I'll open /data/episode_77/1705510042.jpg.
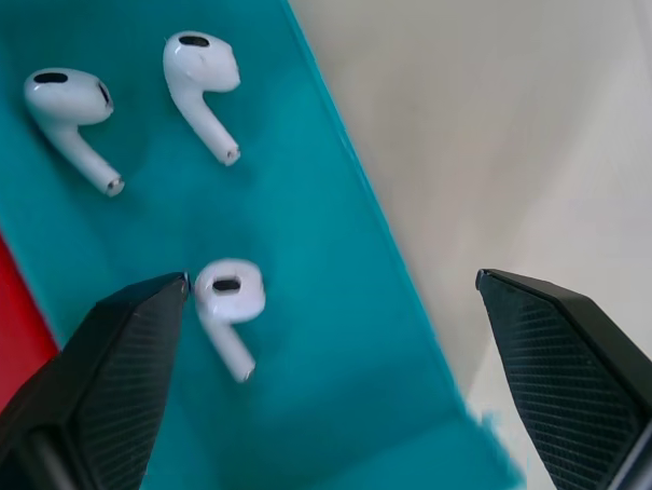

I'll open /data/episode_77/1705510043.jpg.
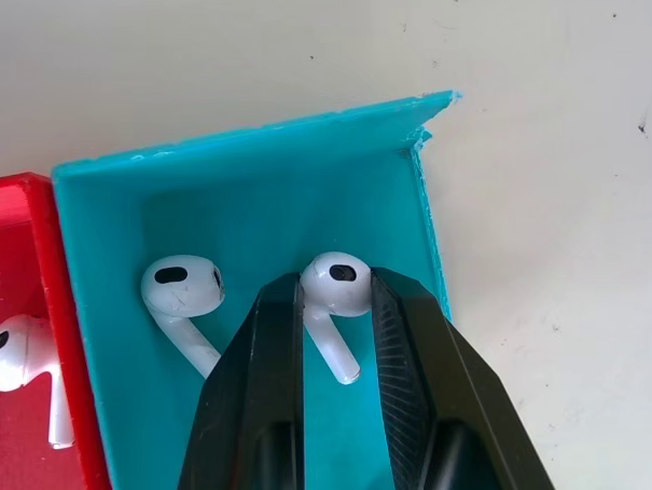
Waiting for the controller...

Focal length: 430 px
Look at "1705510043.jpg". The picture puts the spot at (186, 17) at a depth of 11 cm.
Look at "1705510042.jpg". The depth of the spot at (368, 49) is 13 cm.
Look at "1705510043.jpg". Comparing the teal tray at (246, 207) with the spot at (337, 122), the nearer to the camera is the spot at (337, 122).
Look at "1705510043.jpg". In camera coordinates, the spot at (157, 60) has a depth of 11 cm.
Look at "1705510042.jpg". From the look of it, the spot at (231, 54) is 11 cm from the camera.
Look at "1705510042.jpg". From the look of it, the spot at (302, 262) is 13 cm from the camera.
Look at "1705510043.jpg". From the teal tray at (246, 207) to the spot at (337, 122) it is 4 cm.
